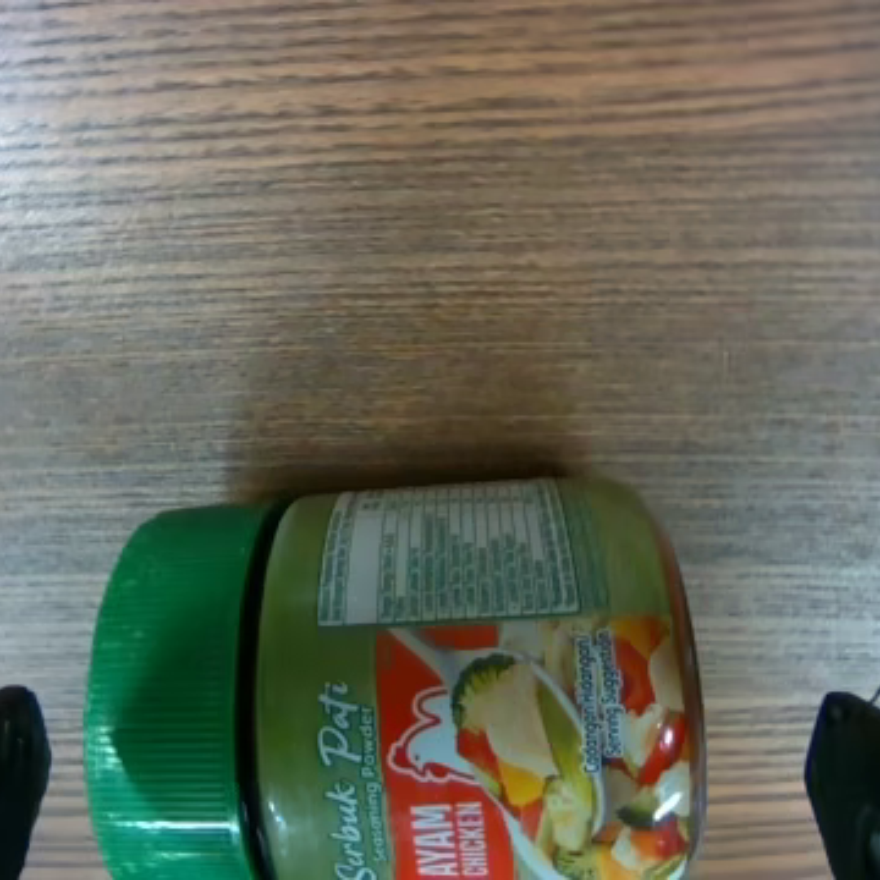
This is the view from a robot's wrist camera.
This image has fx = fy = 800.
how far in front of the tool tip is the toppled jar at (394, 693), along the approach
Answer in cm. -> 0.6 cm
